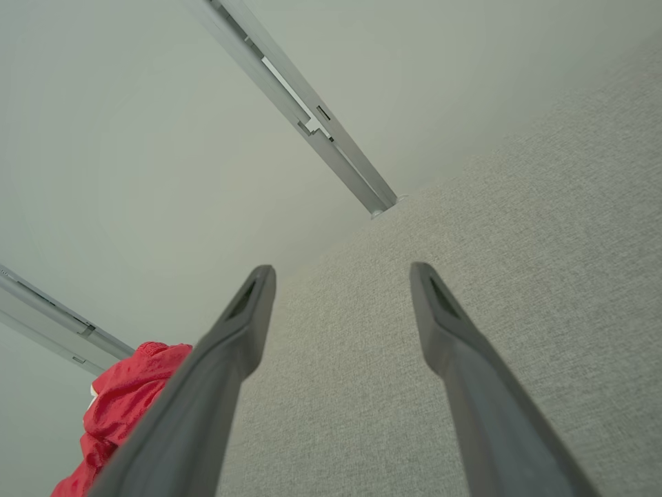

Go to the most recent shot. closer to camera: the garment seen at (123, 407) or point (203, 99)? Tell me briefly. The garment seen at (123, 407).
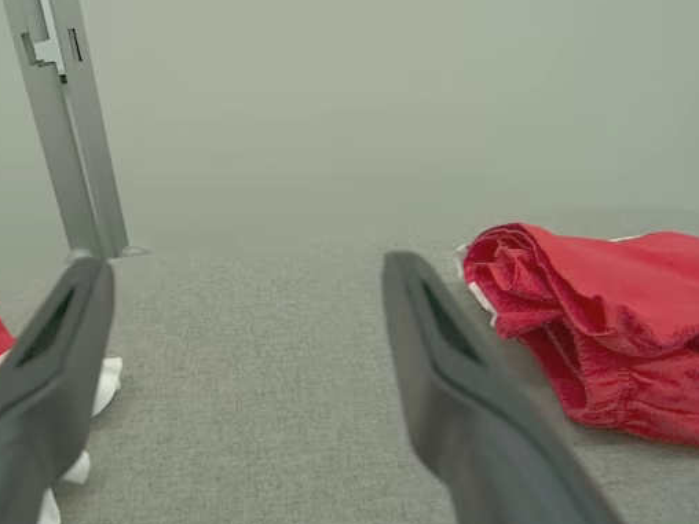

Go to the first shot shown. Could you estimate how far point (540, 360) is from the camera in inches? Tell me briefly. 7.6 in from the camera.
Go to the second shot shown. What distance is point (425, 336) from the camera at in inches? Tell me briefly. 3.7 in from the camera.
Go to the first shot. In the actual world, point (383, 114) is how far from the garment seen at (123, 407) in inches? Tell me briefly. Estimated: 25.6 in.
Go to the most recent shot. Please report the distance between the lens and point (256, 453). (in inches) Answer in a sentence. It's 11.9 in away.
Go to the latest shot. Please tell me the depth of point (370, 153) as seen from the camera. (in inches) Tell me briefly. Somewhere near 30.8 in.
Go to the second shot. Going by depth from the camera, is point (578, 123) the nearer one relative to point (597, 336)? No.
